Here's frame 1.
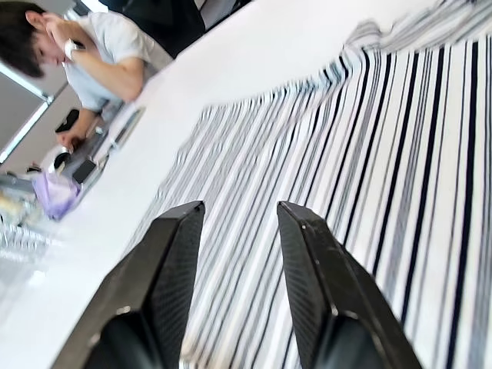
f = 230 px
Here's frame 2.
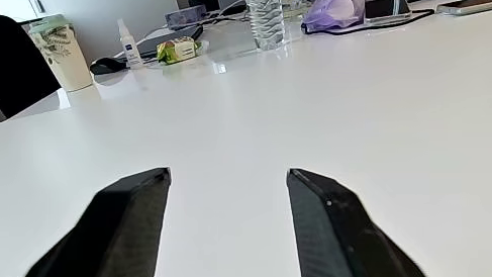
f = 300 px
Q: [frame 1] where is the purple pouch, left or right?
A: left
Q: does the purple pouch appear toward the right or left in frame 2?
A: right
